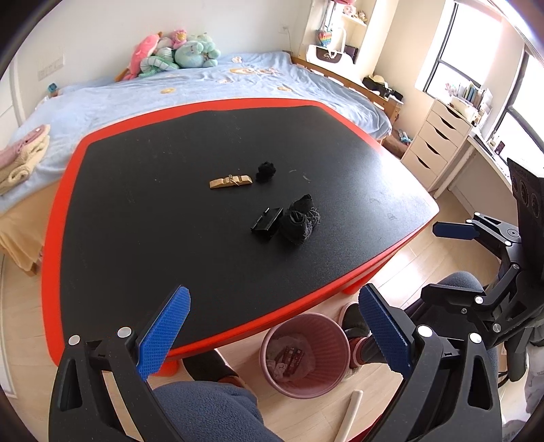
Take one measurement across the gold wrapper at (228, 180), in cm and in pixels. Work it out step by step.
Real size ~ 5.9 cm
Endpoints: (209, 183), (251, 178)
Apparent size = sqrt((251 - 209)**2 + (183 - 178)**2) = 42 px
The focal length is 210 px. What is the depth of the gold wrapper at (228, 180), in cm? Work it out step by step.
Distance = focal length * real size / apparent size = 210 * 5.9 / 42 = 29.5 cm
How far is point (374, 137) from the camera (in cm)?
85.1
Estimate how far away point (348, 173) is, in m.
0.355
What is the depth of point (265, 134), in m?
0.386
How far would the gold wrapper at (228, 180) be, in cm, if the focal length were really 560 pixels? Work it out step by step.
Distance = focal length * real size / apparent size = 560 * 5.9 / 42 = 78.7 cm
